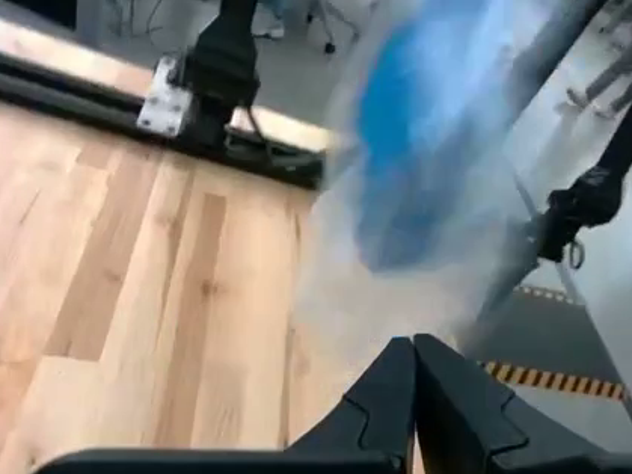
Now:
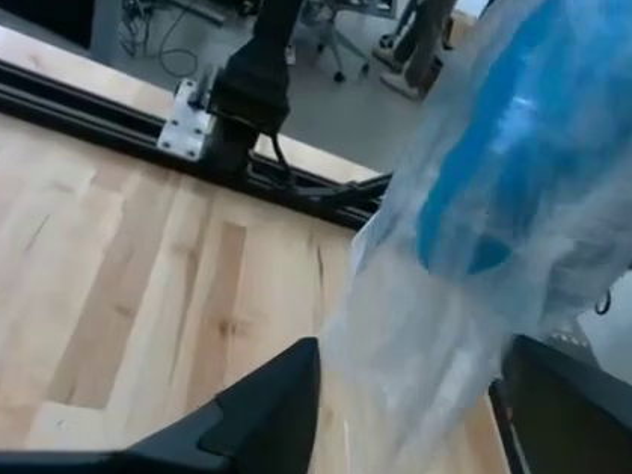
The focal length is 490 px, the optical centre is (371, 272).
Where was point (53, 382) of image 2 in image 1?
[51, 339]
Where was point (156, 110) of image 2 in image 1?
[135, 90]
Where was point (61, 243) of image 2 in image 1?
[51, 217]
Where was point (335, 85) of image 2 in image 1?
[325, 56]
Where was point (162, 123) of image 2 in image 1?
[141, 101]
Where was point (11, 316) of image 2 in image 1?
[10, 282]
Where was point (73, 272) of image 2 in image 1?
[64, 243]
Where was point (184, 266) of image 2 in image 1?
[168, 235]
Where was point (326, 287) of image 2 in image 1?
[303, 250]
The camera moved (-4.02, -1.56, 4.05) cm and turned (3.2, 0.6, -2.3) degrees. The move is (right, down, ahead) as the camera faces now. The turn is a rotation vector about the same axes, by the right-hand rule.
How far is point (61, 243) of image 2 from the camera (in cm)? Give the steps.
In image 1: (51, 217)
Lens distortion: small
Without the rotation = (51, 217) rotated by (-3.2, -0.6, 2.3) degrees = (47, 231)
Disparity in x = 47 - 61 = -14 px
Pixels from centre = 47 - 371 = -324 px
Depth = (focal length · move right - pixels from centre · move ahead) / disparity = (490 · (-4.02) - (-324) · 4.05) / (-14) = (-1969.8 - (-1312.2)) / (-14) = -657.6 / (-14) = 47.0 cm
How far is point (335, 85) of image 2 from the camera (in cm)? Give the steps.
In image 1: (325, 56)
Lens distortion: small
Without the rotation = (325, 56) rotated by (-3.2, -0.6, 2.3) degrees = (329, 86)
Disparity in x = 329 - 335 = -6 px, too small to triangulate
Estimated depth ≈ 307.9 cm
